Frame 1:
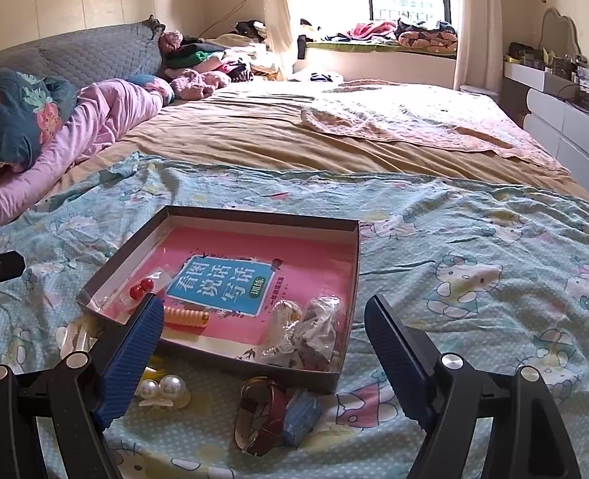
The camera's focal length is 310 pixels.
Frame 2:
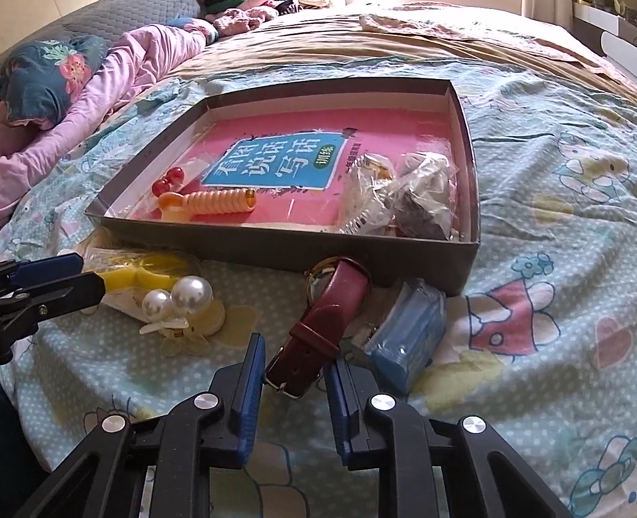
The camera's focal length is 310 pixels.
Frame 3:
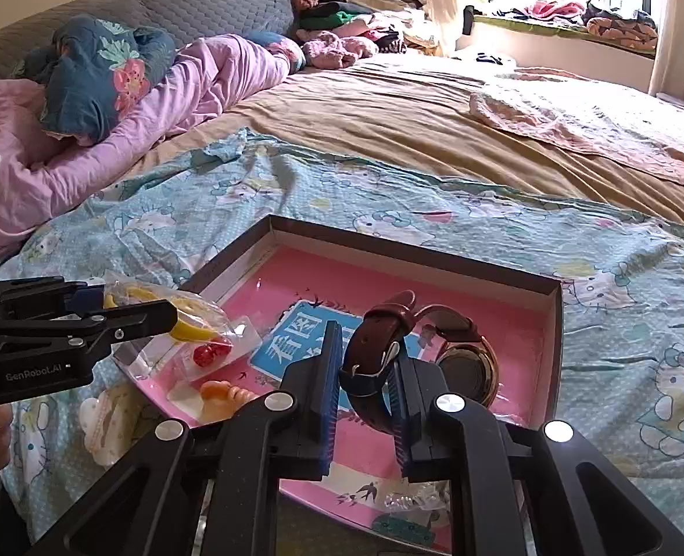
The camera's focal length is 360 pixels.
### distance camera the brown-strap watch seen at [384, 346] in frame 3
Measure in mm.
approximately 105 mm

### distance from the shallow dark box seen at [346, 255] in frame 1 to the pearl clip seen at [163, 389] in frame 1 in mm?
approximately 272 mm

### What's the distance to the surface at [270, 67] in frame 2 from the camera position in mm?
approximately 507 mm

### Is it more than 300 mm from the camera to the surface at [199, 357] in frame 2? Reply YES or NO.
NO

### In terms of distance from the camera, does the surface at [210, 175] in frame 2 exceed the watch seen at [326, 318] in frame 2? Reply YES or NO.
YES

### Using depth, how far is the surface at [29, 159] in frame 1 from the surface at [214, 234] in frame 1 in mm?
approximately 579 mm

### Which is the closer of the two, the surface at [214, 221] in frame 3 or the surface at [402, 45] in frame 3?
the surface at [214, 221] in frame 3

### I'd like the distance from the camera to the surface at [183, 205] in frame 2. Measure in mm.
approximately 220 mm

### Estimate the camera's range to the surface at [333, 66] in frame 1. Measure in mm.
approximately 2491 mm

